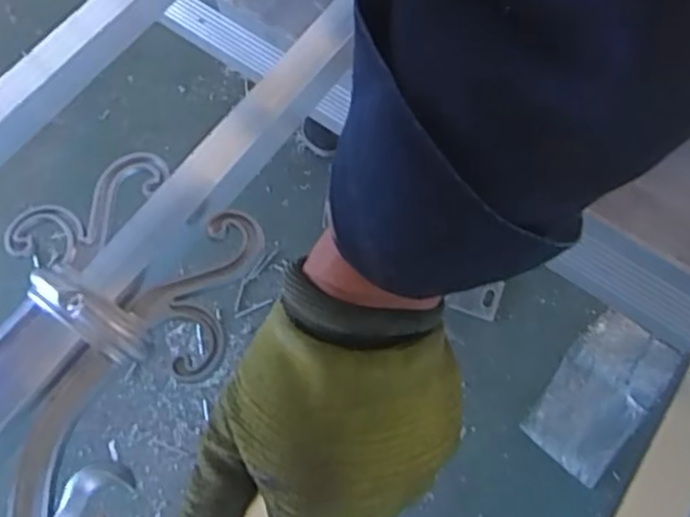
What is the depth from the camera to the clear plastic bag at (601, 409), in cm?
76.7
